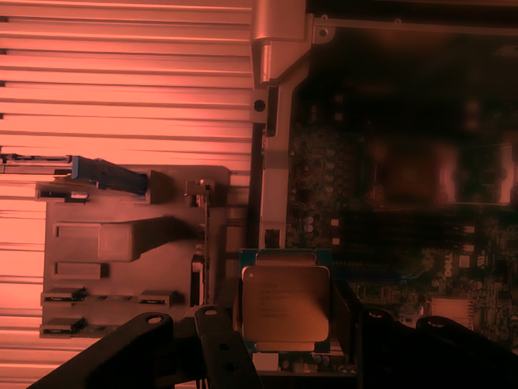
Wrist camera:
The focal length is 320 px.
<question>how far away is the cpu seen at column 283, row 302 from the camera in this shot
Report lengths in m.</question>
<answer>0.136</answer>
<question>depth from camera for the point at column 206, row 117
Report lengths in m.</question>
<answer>0.386</answer>
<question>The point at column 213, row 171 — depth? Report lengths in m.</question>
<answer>0.380</answer>
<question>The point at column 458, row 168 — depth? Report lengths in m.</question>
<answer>0.363</answer>
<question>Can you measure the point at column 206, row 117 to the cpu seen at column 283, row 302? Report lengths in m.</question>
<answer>0.297</answer>
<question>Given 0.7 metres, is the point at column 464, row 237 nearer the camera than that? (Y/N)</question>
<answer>Y</answer>
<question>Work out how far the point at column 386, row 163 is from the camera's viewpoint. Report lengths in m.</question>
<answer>0.362</answer>
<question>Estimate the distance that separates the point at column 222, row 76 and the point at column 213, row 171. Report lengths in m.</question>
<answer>0.116</answer>
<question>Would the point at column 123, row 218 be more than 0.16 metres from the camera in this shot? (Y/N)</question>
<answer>Y</answer>
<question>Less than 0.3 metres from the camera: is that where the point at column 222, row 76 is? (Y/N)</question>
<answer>N</answer>
